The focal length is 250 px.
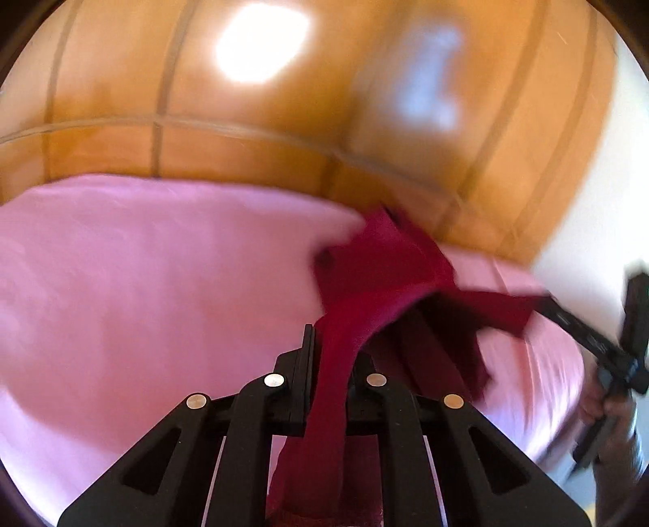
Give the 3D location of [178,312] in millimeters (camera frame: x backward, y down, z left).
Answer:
(-243, 48, 163)

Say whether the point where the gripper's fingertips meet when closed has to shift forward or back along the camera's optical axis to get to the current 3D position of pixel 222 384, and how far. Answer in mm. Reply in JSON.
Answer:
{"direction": "forward", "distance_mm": 76}

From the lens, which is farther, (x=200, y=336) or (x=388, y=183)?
(x=388, y=183)

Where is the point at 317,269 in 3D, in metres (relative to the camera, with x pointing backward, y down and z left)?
(-0.375, 0.000, 0.009)

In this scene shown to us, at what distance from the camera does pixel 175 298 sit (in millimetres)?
252

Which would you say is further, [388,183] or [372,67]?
[388,183]

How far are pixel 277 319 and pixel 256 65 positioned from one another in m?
0.45

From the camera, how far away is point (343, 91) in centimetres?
40.1

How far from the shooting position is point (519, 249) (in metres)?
0.80

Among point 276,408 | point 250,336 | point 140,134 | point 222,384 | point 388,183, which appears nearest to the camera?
point 276,408

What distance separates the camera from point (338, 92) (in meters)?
0.40

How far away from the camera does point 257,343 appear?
9.93 inches

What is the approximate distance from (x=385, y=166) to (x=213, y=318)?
47.8 cm

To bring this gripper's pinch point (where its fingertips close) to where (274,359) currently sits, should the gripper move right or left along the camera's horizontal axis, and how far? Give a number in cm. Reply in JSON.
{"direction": "left", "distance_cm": 5.1}

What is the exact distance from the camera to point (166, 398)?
0.568ft

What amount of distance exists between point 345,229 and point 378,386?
0.45 metres

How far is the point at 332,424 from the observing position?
0.210ft

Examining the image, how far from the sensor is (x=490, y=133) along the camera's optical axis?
0.48 metres

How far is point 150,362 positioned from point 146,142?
1.469ft

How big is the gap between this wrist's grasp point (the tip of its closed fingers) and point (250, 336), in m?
0.15

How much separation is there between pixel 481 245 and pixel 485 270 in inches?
6.43

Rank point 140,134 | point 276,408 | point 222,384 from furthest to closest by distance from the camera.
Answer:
point 140,134 > point 222,384 > point 276,408

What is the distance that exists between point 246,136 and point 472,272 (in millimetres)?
632

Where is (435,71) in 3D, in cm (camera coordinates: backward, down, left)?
(-37.1, -43.2, -24.5)

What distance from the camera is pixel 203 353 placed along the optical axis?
8.71 inches

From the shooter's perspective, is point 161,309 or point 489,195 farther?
point 489,195

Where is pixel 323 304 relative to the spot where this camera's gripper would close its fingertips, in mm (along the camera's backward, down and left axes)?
(-193, 11, -1)
